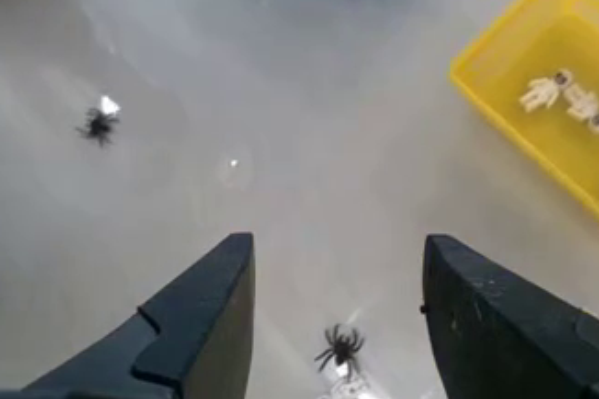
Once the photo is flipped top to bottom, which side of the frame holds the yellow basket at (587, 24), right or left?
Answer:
right
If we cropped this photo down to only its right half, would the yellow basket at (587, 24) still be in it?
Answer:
yes
